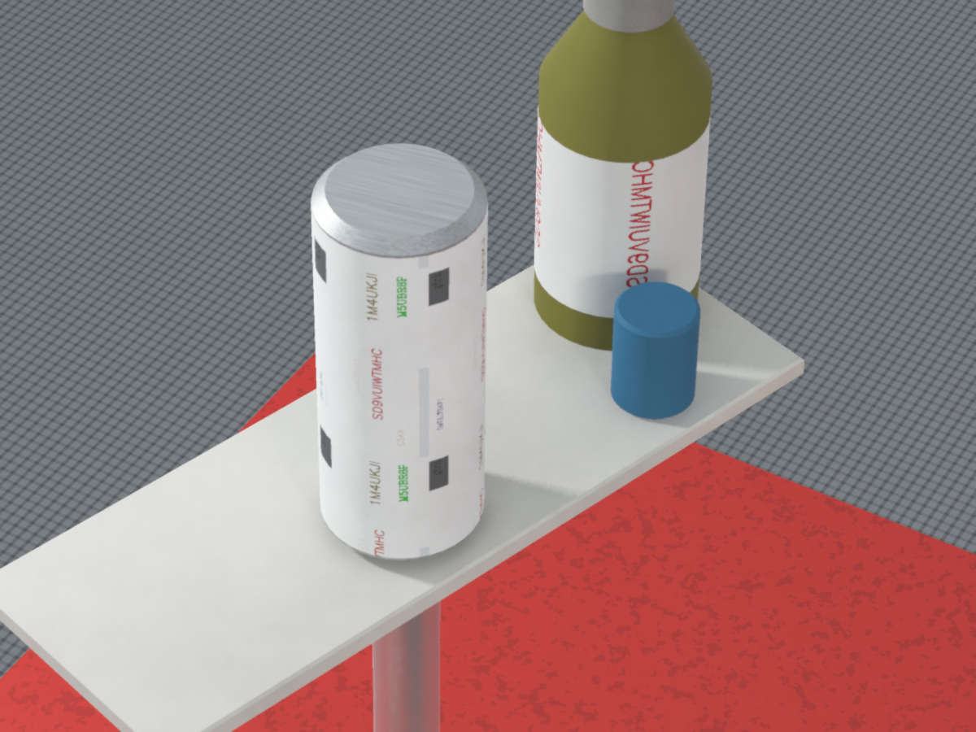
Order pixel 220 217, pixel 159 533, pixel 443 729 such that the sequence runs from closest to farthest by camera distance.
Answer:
pixel 159 533 < pixel 443 729 < pixel 220 217

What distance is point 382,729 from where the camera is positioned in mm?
1195

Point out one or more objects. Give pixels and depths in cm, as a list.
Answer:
- cylinder (655, 350): 111.9 cm

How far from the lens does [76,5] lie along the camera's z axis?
9.675 feet

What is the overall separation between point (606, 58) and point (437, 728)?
256 millimetres

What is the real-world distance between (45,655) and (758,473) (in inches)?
20.33

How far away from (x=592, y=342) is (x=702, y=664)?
290mm

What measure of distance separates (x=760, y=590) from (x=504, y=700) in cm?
12.8

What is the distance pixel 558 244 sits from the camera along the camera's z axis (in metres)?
1.147

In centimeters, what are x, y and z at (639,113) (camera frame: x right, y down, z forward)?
(4.9, -8.2, 110.3)

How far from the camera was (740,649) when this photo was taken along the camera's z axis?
1.425 meters

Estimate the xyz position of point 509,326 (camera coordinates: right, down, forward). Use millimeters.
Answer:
(7, -14, 1176)

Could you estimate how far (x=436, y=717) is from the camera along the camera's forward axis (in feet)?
3.923

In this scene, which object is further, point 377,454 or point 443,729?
point 443,729

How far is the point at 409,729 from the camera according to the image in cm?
119.0

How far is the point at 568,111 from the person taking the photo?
110.9 cm

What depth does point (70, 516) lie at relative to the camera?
2.470 meters

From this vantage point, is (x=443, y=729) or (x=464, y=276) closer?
(x=464, y=276)
